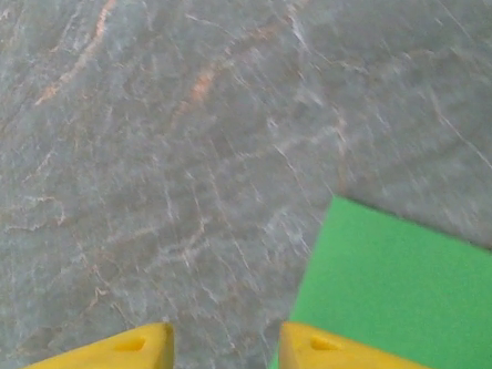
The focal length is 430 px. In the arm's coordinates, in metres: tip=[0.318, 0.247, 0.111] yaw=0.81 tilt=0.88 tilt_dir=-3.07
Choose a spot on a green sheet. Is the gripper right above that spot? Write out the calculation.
Green sheet: at (392, 284)
Spot straight below the gripper: (389, 291)
Error right in the picture ≈ 0.001 m
Error up in the picture ≈ 0.002 m
Picture right, in the arm's axes = (cos(yaw), sin(yaw)) = (cos(0.81), sin(0.81)) = (0.689, 0.724)
Picture up, in the arm's axes = (-sin(yaw), cos(yaw)) = (-0.724, 0.689)
Move = error right × picture right + error up × picture up = 0.001 × (0.689, 0.724) + 0.002 × (-0.724, 0.689) = (-0.001, 0.002) m
Goal = tip + move = (0.318, 0.247) + (-0.001, 0.002) = (0.317, 0.249) m
Distance to move = √((-0.001)² + 0.002²) = 0.002 m
Lined up (within 0.02 m)? 0.002 < 0.02, so yes
